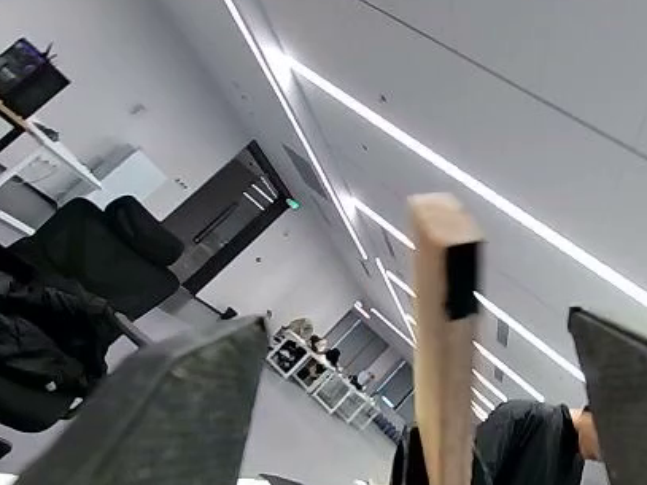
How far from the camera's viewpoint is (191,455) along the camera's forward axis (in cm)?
7.1

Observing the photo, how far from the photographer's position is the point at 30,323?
135.3 cm

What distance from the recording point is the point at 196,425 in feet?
0.24

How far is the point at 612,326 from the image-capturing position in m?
0.08

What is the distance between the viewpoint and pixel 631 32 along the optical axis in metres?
1.74

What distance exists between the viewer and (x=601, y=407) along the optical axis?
0.08 m

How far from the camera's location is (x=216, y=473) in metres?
0.08

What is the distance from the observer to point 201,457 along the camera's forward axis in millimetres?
73

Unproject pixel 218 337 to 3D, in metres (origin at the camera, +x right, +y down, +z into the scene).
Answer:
(-0.017, 0.016, 0.081)

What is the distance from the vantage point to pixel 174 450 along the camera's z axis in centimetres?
6.7
